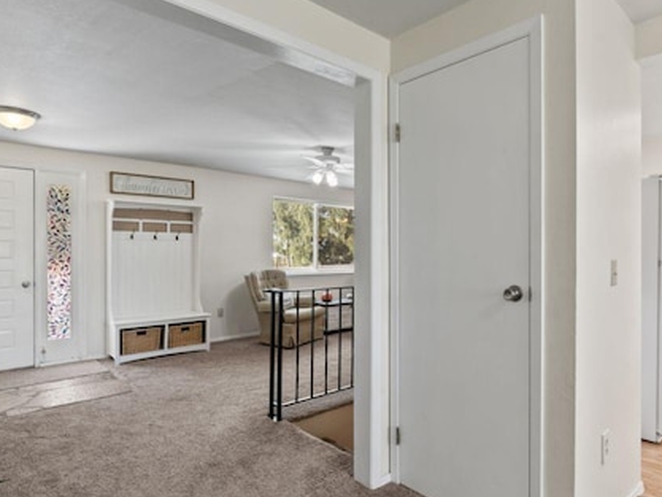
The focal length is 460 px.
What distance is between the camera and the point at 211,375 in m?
4.52

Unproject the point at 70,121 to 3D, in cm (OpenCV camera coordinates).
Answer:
(-209, -104, 408)

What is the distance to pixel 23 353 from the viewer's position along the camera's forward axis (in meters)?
5.01

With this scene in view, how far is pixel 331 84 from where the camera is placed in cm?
303

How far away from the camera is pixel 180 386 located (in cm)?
417

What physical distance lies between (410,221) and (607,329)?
3.28 ft

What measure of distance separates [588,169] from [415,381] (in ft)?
4.09

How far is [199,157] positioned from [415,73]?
12.3 feet

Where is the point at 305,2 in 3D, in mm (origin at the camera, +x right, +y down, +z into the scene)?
(-99, -1084, 2069)

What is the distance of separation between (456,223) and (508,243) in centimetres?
28

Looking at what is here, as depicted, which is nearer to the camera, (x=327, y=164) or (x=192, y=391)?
(x=192, y=391)

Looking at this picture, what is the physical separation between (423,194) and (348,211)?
551cm

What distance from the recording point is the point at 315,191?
7179 millimetres

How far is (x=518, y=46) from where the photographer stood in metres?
1.78

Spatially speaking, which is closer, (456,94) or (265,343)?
(456,94)

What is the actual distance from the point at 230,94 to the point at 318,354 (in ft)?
10.0

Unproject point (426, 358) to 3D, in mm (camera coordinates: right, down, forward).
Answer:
(464, 525, 2152)

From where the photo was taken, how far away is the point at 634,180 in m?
2.06

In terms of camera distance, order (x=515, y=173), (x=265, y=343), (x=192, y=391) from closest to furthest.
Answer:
1. (x=515, y=173)
2. (x=192, y=391)
3. (x=265, y=343)

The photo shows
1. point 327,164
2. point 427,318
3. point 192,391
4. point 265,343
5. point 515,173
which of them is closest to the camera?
point 515,173

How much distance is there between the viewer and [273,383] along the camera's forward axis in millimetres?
3515

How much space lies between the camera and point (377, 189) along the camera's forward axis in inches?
89.8

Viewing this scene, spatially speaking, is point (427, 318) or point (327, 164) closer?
point (427, 318)
